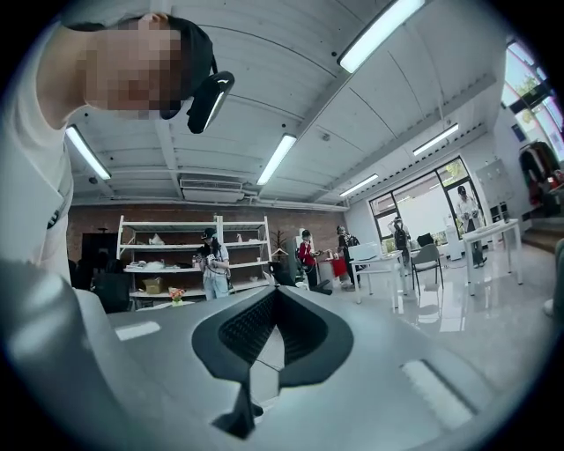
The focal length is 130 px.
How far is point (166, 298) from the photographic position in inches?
70.35

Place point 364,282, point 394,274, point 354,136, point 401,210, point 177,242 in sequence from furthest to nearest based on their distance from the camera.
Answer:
point 401,210
point 364,282
point 177,242
point 354,136
point 394,274

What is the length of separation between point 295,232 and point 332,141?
2630 millimetres

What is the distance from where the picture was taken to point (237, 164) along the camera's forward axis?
2.44m

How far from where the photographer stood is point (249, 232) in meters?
3.32

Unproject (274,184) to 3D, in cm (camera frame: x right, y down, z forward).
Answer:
(-15.8, -94.1, 337.8)

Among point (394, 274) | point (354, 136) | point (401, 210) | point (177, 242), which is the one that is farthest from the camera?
point (401, 210)

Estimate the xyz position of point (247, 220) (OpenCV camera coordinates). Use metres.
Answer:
(-0.879, -0.006, 3.445)

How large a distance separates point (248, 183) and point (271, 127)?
1.15 metres

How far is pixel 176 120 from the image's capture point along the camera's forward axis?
126.6cm

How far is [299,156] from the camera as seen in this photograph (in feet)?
8.12

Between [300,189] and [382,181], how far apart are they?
2916 millimetres

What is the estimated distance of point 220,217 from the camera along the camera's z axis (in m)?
2.50

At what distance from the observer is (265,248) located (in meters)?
3.17

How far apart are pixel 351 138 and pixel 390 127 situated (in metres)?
0.81

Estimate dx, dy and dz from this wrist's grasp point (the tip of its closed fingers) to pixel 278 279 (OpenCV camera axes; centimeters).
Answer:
(-2.6, 69.0, 149.3)

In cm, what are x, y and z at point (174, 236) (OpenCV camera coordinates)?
(-239.5, 35.3, 252.6)

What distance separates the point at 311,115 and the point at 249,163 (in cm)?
145.1

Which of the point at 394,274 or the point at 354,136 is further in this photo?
the point at 354,136

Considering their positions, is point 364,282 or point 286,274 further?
point 364,282

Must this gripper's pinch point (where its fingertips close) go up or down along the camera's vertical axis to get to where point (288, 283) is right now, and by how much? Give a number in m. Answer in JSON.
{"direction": "down", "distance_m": 0.720}

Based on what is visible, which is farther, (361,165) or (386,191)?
(386,191)

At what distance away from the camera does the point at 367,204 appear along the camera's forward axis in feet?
14.56

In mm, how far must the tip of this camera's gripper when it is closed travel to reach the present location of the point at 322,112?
1918

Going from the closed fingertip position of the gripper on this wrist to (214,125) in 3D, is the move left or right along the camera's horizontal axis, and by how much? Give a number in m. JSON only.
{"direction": "left", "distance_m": 0.927}

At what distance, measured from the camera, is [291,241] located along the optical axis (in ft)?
10.93

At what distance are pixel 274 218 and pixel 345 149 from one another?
2488 millimetres
